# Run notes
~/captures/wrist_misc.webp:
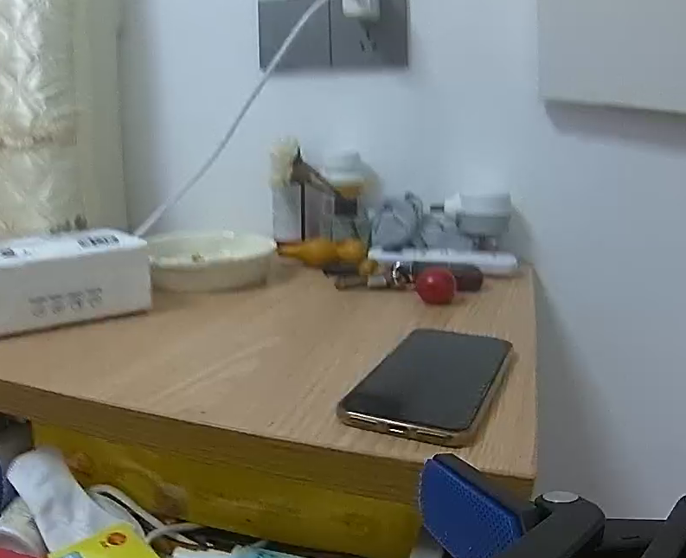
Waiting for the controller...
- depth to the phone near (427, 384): 35.2 cm.
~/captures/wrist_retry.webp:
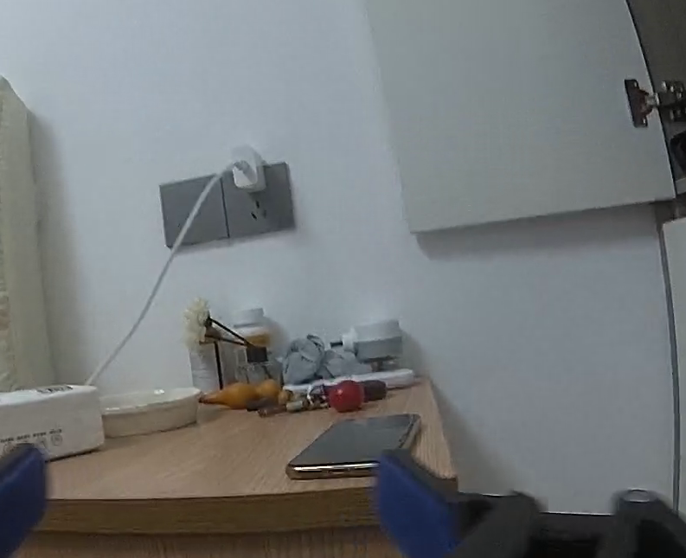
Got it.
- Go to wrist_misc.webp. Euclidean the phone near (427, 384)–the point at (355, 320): 13.8 cm.
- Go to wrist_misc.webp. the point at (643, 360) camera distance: 69.0 cm.
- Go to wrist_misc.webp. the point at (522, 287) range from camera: 59.4 cm.
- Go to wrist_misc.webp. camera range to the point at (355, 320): 48.2 cm.
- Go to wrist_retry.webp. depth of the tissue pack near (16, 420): 46.5 cm.
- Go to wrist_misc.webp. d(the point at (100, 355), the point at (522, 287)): 38.2 cm.
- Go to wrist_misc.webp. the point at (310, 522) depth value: 38.7 cm.
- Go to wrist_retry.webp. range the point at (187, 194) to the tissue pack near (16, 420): 44.1 cm.
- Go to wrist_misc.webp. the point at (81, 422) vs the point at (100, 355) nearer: The point at (81, 422).
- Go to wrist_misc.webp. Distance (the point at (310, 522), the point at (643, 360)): 48.0 cm.
